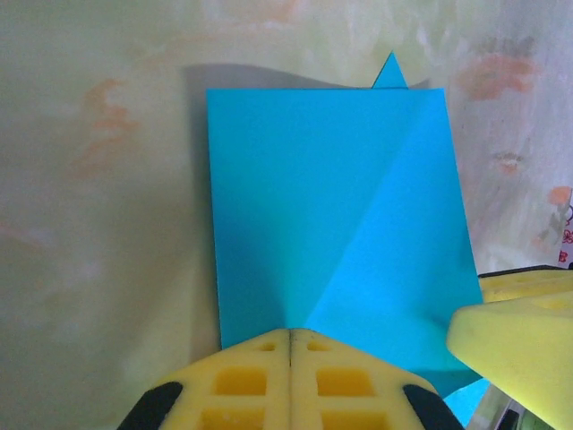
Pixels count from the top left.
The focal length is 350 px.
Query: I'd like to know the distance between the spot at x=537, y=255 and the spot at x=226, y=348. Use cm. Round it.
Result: approximately 40 cm
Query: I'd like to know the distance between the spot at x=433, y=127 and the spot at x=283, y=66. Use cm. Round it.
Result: approximately 7 cm
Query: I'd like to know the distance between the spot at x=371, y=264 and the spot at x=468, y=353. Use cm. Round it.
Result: approximately 4 cm
